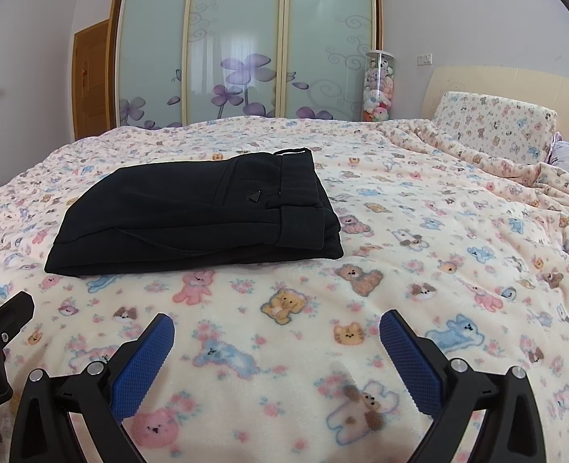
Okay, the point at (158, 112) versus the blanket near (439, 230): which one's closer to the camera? the blanket near (439, 230)
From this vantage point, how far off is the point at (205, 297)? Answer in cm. 17.9cm
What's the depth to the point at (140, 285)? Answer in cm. 18.3cm
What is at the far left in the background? It is a brown wooden door.
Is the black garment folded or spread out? Folded
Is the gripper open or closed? Open
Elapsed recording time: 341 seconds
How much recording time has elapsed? The elapsed recording time is 341 seconds.
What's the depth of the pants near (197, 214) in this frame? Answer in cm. 21.5cm
